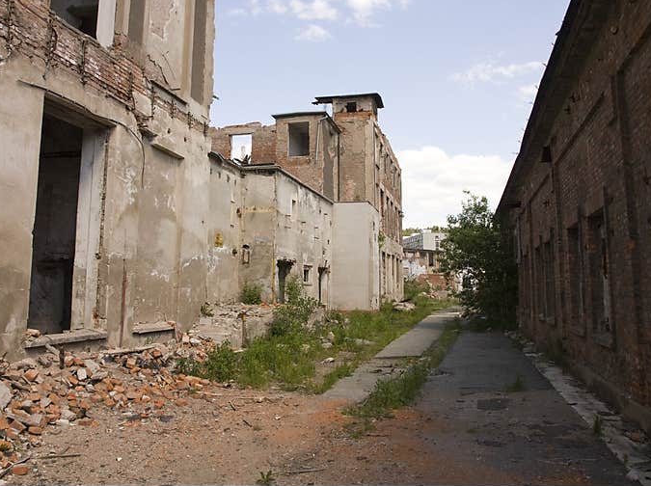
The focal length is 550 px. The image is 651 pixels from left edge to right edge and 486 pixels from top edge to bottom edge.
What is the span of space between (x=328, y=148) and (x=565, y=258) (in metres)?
17.4

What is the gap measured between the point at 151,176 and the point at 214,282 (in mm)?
5423

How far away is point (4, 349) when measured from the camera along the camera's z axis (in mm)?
6411

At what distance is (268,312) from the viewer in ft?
45.5

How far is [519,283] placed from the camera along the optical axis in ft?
60.3

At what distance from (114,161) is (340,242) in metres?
17.9

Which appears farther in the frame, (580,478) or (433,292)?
(433,292)

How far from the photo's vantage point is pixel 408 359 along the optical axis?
482 inches

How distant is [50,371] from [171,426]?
6.05 feet

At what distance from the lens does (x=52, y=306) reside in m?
10.3

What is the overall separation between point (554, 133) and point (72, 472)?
1005 cm

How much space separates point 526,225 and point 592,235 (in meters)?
7.88

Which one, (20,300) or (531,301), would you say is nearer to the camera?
(20,300)

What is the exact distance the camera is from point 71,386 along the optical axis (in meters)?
6.71

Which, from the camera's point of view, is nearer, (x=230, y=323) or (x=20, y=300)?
(x=20, y=300)

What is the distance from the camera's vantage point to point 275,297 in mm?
17362

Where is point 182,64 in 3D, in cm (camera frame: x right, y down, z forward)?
(-292, -366, 1103)

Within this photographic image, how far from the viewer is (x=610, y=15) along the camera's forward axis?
21.7ft

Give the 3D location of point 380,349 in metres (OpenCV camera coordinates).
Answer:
(1.39, 2.72, 14.22)

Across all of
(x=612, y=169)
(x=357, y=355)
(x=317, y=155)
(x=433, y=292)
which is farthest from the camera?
(x=433, y=292)

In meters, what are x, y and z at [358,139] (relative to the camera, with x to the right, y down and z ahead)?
(1.61, -5.21, 27.70)

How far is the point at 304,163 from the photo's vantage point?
82.6ft

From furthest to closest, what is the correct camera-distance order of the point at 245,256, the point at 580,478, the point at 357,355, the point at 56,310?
the point at 245,256 → the point at 357,355 → the point at 56,310 → the point at 580,478
